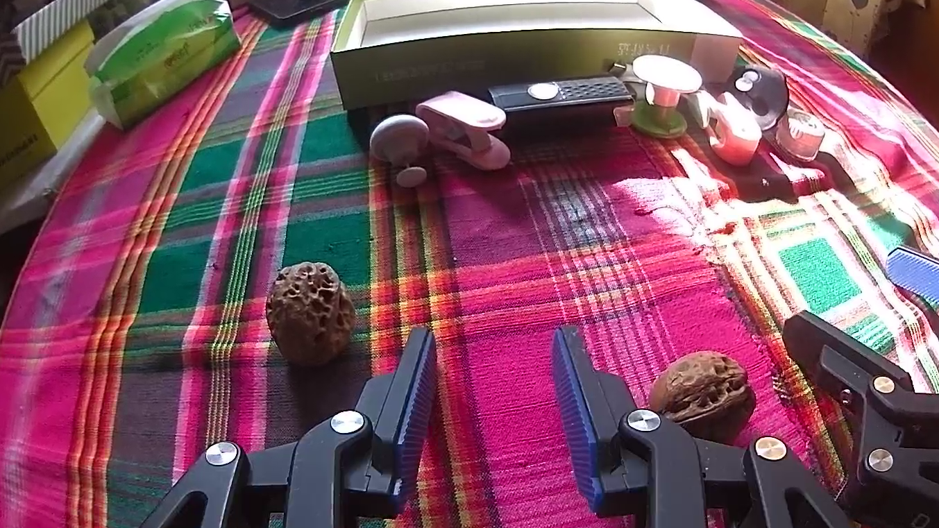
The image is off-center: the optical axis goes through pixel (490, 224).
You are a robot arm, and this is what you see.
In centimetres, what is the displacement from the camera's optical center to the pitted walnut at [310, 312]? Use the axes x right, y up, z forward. [-5.1, -2.3, 11.1]
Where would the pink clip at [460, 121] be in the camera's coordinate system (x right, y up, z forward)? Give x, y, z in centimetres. [-1.3, 4.5, 17.1]
